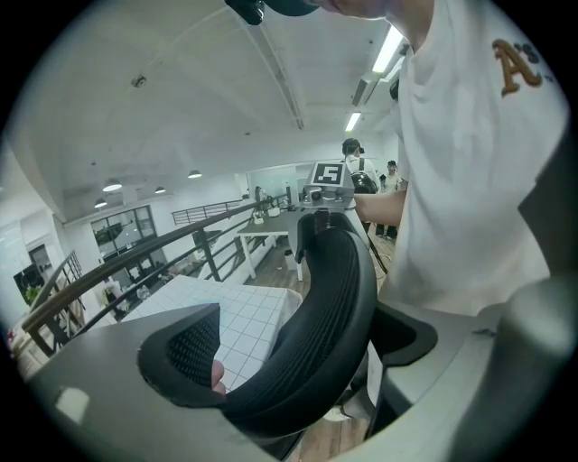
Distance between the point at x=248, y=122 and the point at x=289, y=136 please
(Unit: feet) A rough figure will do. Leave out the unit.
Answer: 5
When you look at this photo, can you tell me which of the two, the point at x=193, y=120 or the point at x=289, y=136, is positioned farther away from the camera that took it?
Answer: point at x=289, y=136
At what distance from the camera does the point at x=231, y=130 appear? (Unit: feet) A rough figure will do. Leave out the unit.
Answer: 12
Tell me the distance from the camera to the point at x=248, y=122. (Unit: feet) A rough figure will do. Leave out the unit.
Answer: 11
